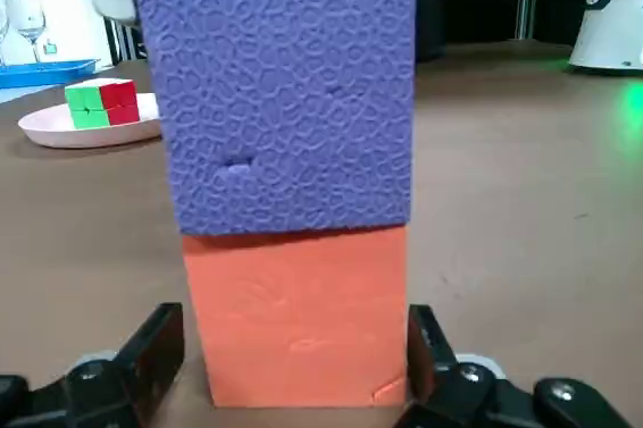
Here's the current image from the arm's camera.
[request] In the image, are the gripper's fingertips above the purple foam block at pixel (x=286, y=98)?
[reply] No.
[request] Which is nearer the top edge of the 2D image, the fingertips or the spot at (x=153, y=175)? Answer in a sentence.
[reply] The spot at (x=153, y=175) is closer to the top edge than the fingertips.
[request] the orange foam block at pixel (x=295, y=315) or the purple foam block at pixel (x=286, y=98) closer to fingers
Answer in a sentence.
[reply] The orange foam block is nearer.
